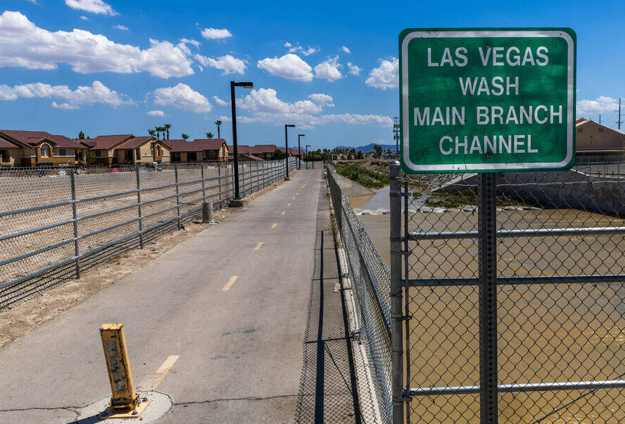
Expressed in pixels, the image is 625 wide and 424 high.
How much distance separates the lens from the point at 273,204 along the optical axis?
1062 inches

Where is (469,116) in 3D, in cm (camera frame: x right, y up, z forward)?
(86, 53, 277)

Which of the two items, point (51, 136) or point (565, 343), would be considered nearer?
point (565, 343)

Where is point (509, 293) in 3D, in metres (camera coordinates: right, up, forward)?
(4.42, -1.84, 11.32)

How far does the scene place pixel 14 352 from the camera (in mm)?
6829

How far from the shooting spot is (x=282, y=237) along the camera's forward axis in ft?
52.8

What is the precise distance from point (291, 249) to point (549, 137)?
37.5ft

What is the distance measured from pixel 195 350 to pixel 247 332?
91 cm

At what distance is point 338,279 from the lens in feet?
34.7

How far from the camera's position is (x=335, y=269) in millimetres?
11472

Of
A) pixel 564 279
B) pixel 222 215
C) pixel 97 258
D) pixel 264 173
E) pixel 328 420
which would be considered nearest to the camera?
pixel 564 279

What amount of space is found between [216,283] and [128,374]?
531 cm

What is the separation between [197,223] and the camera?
19509 millimetres

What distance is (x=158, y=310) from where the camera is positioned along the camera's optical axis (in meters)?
8.62

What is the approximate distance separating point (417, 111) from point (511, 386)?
5.99ft

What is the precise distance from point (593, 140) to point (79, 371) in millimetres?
82189

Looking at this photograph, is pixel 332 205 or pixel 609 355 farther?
pixel 332 205

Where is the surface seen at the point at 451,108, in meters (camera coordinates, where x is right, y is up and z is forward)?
(0.77, 0.57, 2.77)

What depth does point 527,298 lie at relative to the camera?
11.1m

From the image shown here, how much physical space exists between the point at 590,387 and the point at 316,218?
17.5 meters

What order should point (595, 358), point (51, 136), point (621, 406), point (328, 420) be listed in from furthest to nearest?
point (51, 136) → point (595, 358) → point (621, 406) → point (328, 420)

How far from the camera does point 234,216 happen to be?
22.3 metres
